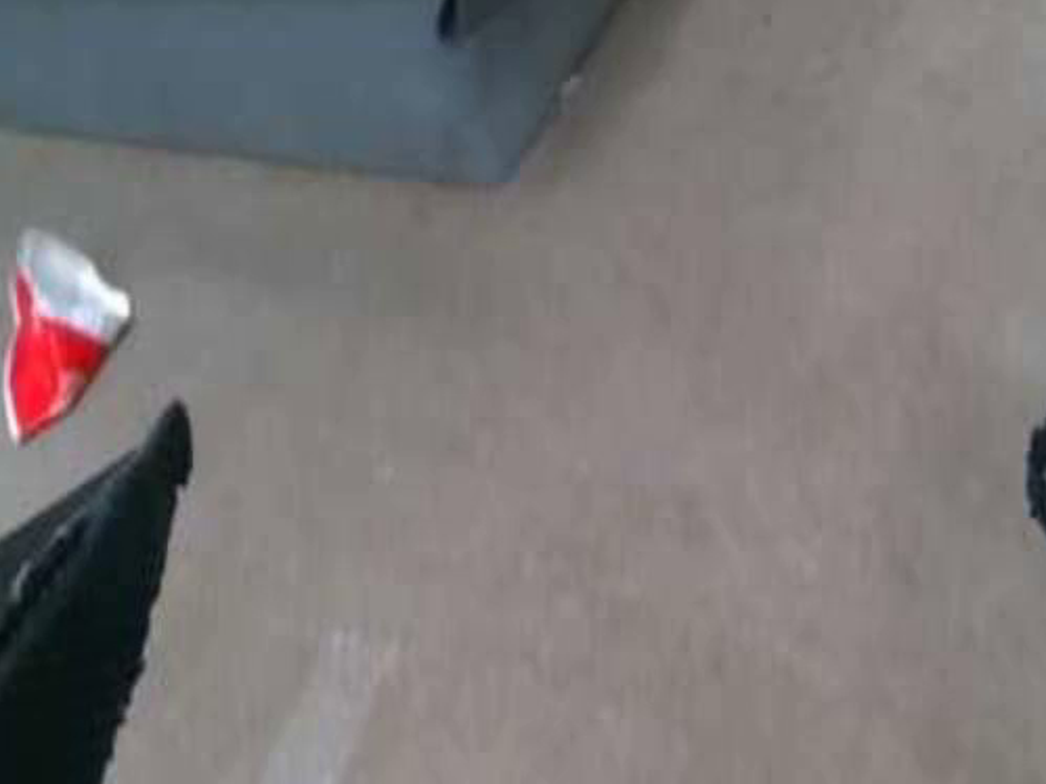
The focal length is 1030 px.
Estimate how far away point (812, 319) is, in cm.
68.7
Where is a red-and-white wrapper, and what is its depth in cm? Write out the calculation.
Location: (53, 330)
Edges: (11, 335), (118, 342)
Apparent size = √((118 − 11)² + (342 − 335)²) = 107 px
Physical size ≈ 8.9 cm
Distance = focal length × physical size / apparent size = 1030 × 8.9 / 107 = 85.7 cm
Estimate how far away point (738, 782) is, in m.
0.51
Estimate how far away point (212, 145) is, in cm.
101.0
